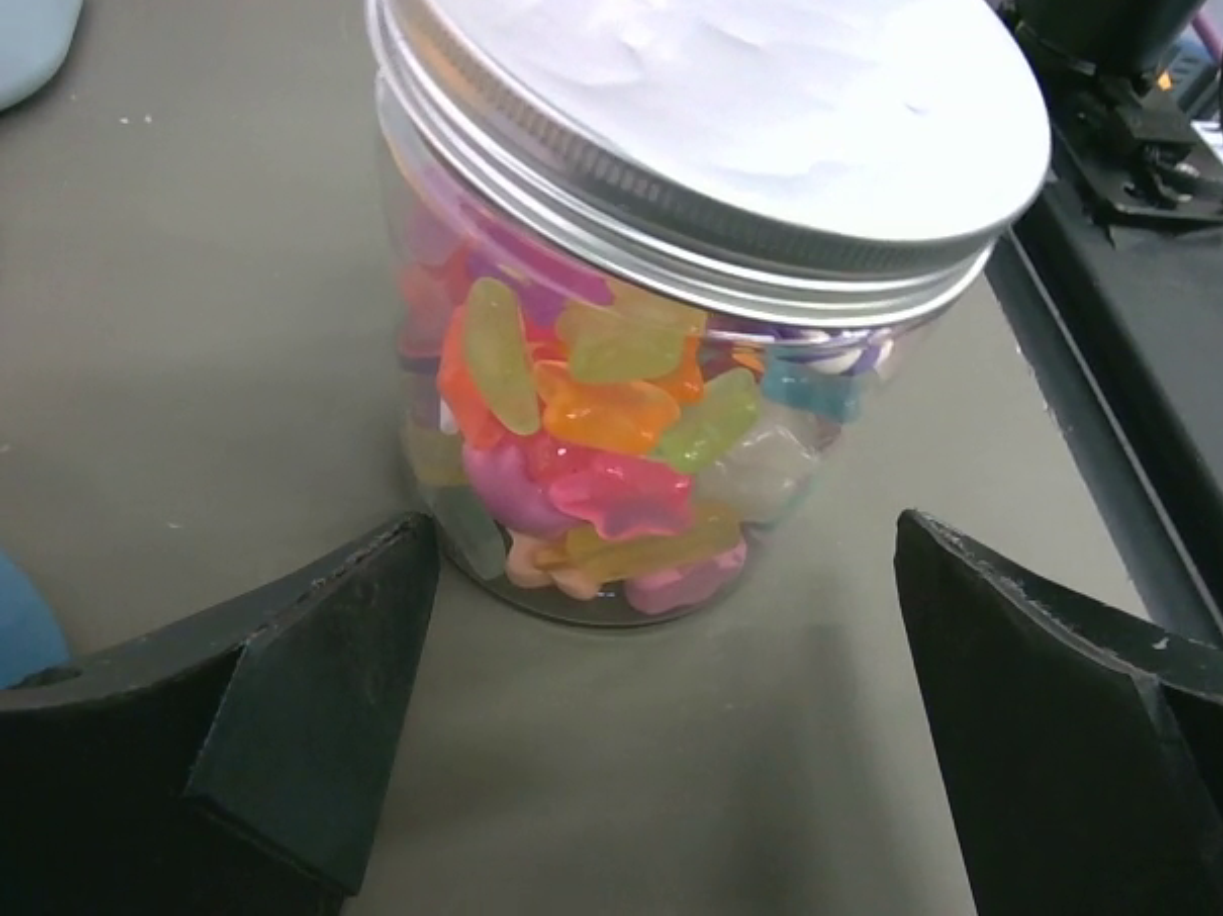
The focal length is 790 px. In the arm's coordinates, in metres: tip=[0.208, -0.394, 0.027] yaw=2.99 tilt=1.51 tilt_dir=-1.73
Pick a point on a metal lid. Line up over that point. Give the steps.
Metal lid: at (797, 136)
Going straight down, the gripper lands at: (662, 533)
Error right in the image ≈ -0.002 m
Error up in the image ≈ -0.005 m, ignoring height (the point only appears above the landing spot because of the viewpoint)
Image right, in the arm's axes = (cos(yaw), sin(yaw)) = (cos(2.99), sin(2.99)) = (-0.989, 0.151)
Image up, in the arm's axes = (-sin(yaw), cos(yaw)) = (-0.151, -0.989)
Move = error right × image right + error up × image up = -0.002 × (-0.989, 0.151) + (-0.005) × (-0.151, -0.989) = (0.003, 0.005) m
Goal = tip + move = (0.208, -0.394) + (0.003, 0.005) = (0.211, -0.389) m
Distance to move = √(0.003² + 0.005²) = 0.006 m
Lined up before moving (within 0.02 m)? 0.006 < 0.02, so yes
